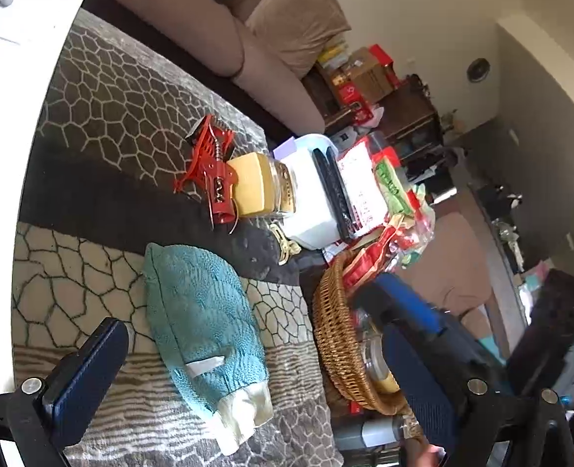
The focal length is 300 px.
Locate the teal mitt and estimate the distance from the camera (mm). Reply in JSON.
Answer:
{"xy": [203, 325], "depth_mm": 271}

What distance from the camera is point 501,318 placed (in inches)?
61.91

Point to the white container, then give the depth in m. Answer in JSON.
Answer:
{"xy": [12, 153], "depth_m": 0.097}

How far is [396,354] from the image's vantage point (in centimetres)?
9.7

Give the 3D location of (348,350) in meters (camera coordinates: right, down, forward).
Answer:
(0.096, 0.174, 0.429)

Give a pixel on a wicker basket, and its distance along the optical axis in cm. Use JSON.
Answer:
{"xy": [331, 350], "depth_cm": 46.2}

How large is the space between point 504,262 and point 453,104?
6.555ft

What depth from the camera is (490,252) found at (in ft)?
5.642

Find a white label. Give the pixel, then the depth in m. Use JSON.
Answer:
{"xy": [203, 365], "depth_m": 0.251}

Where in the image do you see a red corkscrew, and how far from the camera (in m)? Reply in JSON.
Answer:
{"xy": [212, 171], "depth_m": 0.387}

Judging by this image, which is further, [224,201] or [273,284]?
[273,284]

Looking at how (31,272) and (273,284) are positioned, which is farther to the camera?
(273,284)

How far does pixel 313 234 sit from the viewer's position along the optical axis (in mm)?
556

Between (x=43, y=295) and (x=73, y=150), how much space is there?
149mm

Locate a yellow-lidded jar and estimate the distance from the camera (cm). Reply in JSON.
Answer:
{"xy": [257, 187], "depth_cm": 41.8}

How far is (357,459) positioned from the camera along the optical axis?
1.412 feet

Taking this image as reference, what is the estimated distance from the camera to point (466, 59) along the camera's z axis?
2.205 meters

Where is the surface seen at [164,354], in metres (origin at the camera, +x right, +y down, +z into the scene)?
(-0.102, 0.104, 0.230)

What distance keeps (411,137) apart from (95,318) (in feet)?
9.067

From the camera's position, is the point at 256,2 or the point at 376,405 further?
the point at 256,2

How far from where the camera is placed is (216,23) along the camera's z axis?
889 mm

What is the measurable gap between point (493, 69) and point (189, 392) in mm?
3706

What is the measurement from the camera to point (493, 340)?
1541mm
